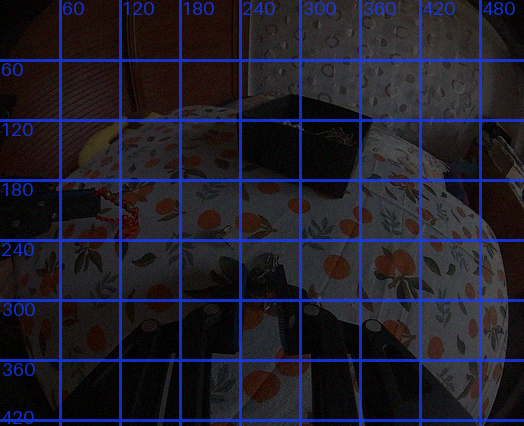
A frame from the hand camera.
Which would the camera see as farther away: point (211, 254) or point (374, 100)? Point (374, 100)
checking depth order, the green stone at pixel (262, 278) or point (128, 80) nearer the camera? The green stone at pixel (262, 278)
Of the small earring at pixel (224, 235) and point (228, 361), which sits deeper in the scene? The small earring at pixel (224, 235)
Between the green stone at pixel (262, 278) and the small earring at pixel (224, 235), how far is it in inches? 1.7 in
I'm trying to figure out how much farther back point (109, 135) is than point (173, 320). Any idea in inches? 11.7 in
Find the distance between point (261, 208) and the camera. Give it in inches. 7.0 in
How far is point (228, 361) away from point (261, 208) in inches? 4.9 in
